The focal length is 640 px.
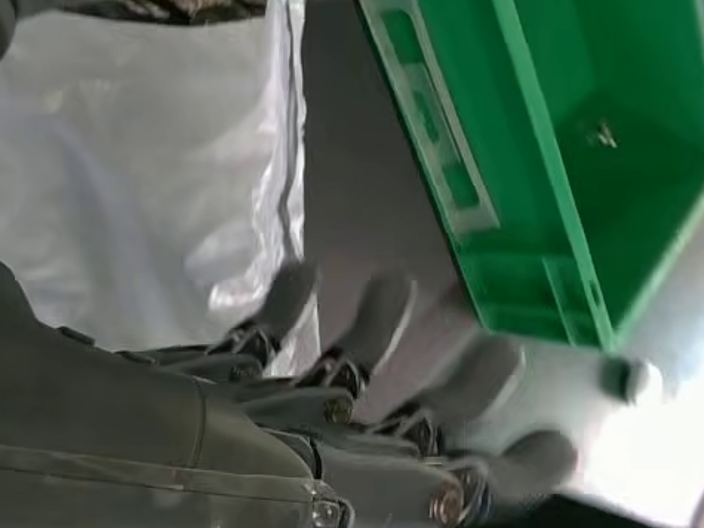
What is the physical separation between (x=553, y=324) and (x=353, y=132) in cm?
18.7

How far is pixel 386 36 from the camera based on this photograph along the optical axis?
362 mm

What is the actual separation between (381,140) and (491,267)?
0.376 feet

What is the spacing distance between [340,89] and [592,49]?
11.99 inches

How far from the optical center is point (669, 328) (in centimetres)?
73.4

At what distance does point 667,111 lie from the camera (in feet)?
1.782

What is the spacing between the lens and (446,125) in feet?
1.230

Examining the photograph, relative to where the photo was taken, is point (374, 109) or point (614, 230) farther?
point (614, 230)

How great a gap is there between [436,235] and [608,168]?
0.245m

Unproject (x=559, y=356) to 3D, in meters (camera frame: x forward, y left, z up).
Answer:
(0.560, -0.187, -0.083)

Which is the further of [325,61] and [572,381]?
[572,381]

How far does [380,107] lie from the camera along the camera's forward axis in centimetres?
38.0

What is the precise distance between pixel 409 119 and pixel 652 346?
1.588 ft

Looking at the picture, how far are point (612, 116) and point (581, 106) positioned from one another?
0.111 feet

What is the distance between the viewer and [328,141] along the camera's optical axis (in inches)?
14.15

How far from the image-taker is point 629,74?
0.543m

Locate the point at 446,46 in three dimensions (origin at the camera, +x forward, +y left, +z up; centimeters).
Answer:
(34.1, -5.2, 11.7)

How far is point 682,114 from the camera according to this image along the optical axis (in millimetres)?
536

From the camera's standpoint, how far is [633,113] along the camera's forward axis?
568 millimetres

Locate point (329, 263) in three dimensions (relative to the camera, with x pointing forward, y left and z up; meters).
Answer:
(0.372, 0.012, 0.000)

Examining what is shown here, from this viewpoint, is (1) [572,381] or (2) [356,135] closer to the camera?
(2) [356,135]
